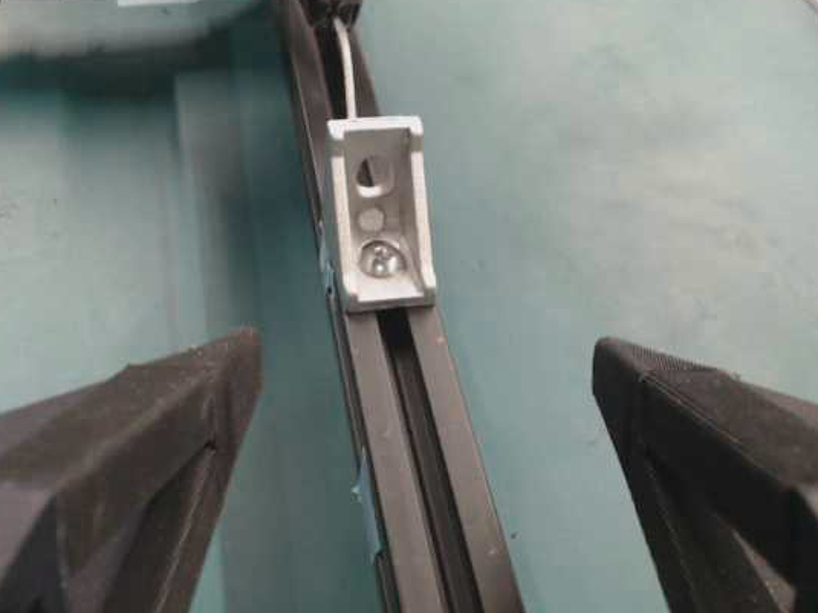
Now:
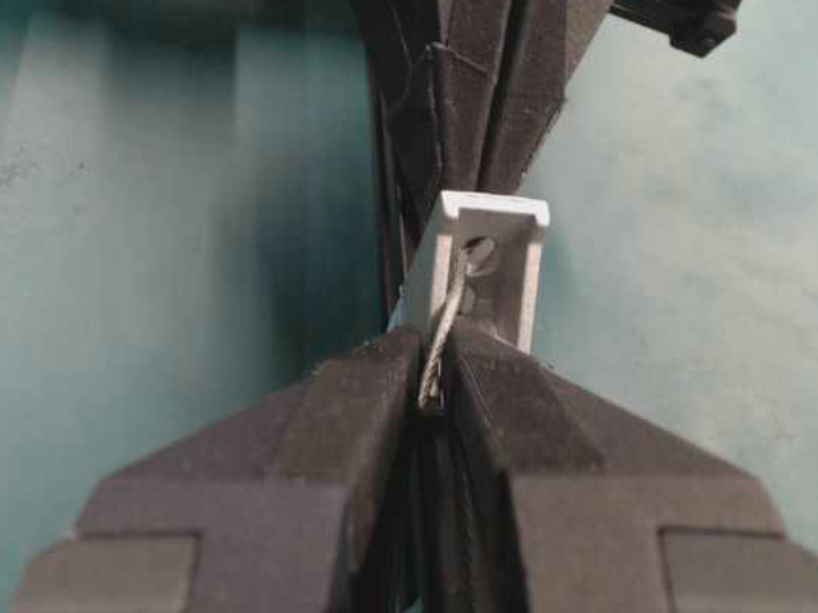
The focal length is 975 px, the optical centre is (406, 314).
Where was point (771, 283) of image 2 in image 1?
[683, 197]
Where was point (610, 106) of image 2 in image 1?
[517, 82]
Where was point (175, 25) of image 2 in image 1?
[121, 81]
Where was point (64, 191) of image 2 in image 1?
[42, 222]
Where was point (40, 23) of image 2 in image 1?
[3, 99]
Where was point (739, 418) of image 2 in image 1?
[667, 308]
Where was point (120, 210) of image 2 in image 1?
[92, 229]
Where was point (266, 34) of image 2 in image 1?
[202, 75]
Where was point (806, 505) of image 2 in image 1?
[738, 367]
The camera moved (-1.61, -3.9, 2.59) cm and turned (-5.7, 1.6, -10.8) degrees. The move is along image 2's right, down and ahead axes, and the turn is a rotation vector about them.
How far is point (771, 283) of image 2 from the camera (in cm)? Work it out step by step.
Match in image 1: (683, 197)
Lens distortion: small
Corrected for the turn = (683, 197) rotated by (5.7, -1.6, 10.8) degrees = (684, 151)
Parallax in y = 151 − 283 = -132 px
Pixels from centre = 151 − 314 = -163 px
Depth = (focal length × move down − pixels from centre × move ahead) / parallax = (975 × (-3.9) − (-163) × 2.59) / (-132) = (-3802.5 − (-422.17)) / (-132) = -3380.33 / (-132) = 25.6 cm
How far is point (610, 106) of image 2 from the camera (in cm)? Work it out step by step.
Match in image 1: (517, 82)
Lens distortion: small
Corrected for the turn = (517, 82) rotated by (5.7, -1.6, 10.8) degrees = (544, 2)
Parallax in y = 2 − 106 = -104 px
Pixels from centre = 2 − 314 = -312 px
Depth = (focal length × move down − pixels from centre × move ahead) / parallax = (975 × (-3.9) − (-312) × 2.59) / (-104) = (-3802.5 − (-808.08)) / (-104) = -2994.42 / (-104) = 28.8 cm
